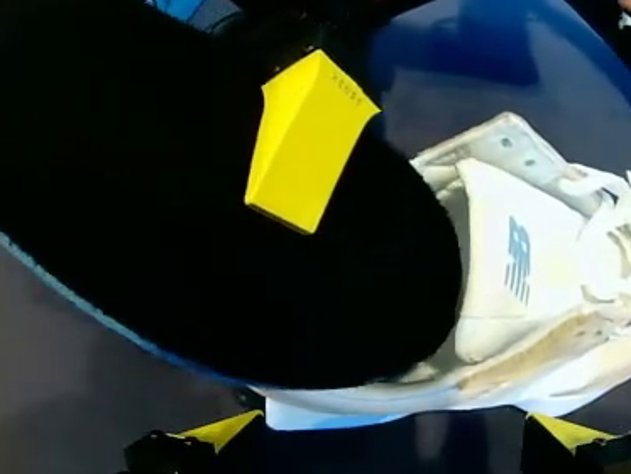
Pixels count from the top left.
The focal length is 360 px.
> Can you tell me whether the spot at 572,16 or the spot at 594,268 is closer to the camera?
It's the spot at 594,268.
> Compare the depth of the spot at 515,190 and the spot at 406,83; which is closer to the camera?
It's the spot at 515,190.
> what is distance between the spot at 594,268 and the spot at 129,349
Looks like 25.6 centimetres.
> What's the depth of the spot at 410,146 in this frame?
I'd estimate 26.0 centimetres.
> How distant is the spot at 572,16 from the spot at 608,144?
Approximately 38.8 centimetres.
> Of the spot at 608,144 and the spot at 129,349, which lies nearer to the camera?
The spot at 129,349, I think.
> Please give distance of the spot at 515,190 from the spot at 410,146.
Roughly 16.1 centimetres in a straight line.
